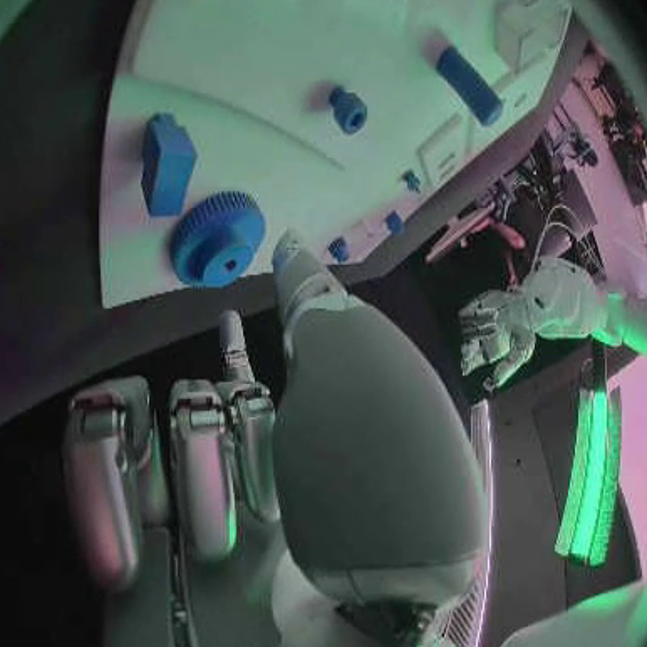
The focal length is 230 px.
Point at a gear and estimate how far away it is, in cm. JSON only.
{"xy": [218, 238], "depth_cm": 11.0}
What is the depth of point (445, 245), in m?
1.342
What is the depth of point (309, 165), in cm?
11.9
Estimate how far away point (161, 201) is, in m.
0.060
